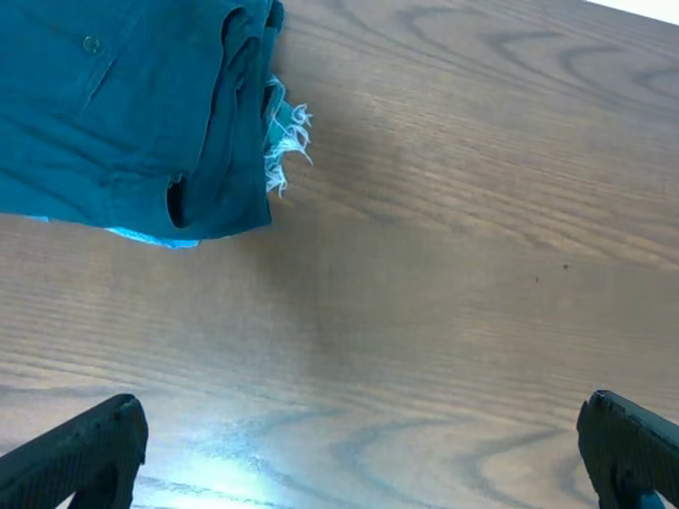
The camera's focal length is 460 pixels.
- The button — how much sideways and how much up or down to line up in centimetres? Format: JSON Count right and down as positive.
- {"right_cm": -22.2, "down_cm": -6.4}
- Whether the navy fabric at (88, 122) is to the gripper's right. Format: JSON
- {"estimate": false}
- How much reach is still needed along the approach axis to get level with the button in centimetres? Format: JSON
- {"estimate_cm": 33.7}
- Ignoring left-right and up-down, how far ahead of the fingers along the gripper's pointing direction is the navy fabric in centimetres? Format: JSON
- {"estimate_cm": 29.2}
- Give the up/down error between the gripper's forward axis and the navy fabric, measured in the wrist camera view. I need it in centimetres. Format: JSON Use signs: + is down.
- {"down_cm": -0.9}
